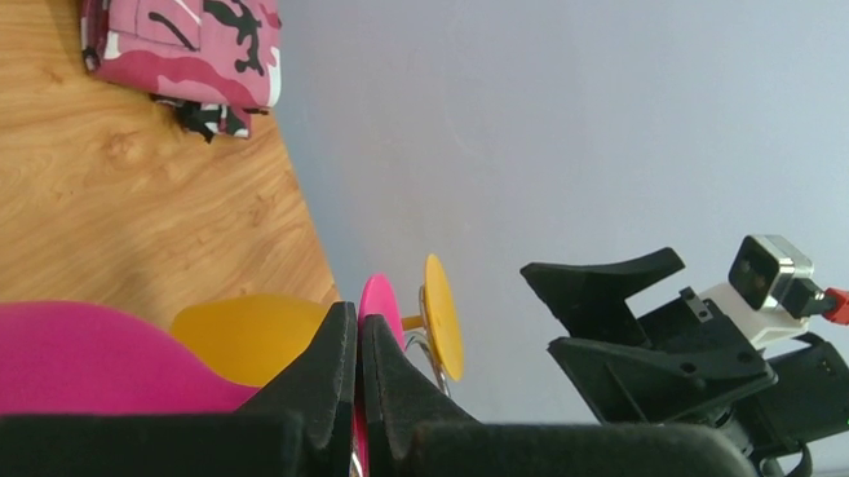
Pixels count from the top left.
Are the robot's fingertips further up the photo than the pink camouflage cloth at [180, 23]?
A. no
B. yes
A
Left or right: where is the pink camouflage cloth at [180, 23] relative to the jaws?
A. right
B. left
B
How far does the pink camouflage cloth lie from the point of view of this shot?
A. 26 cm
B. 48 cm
B
